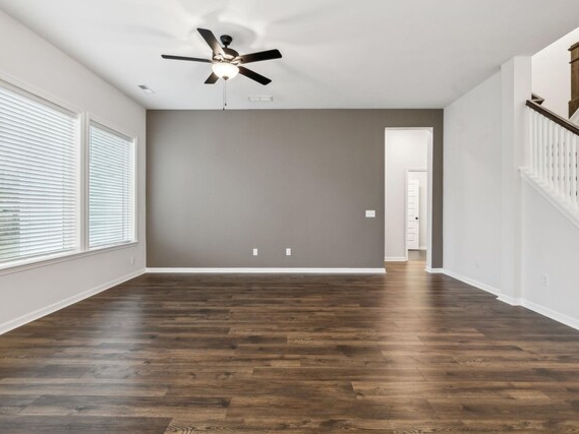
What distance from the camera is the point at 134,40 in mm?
3472

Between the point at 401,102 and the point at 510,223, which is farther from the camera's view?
the point at 401,102

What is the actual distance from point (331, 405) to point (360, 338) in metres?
1.04

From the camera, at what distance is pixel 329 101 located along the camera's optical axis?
212 inches

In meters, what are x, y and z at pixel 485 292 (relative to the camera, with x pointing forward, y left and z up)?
(4.44, -2.80, -1.07)

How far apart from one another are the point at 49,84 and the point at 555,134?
18.5 ft

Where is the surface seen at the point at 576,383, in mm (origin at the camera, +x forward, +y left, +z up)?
(2036, -1874, -1091)

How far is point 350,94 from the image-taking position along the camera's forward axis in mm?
5061

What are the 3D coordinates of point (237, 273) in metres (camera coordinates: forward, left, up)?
(5.76, 0.96, -1.06)

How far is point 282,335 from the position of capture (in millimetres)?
2837

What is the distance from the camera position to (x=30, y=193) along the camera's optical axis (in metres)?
3.28

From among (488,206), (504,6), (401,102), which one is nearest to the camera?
(504,6)

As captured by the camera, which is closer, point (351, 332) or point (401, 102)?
point (351, 332)

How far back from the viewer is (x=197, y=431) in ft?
5.23

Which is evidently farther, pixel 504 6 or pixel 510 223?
pixel 510 223

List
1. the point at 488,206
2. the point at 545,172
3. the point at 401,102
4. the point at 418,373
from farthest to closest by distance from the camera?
the point at 401,102, the point at 488,206, the point at 545,172, the point at 418,373

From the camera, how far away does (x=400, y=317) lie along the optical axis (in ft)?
11.0

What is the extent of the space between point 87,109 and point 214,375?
3906 mm

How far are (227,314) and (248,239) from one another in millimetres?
2528

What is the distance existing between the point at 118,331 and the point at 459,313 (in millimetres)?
3565

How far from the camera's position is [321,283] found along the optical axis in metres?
5.03

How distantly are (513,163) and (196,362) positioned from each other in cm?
418

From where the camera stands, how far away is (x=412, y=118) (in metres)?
5.84
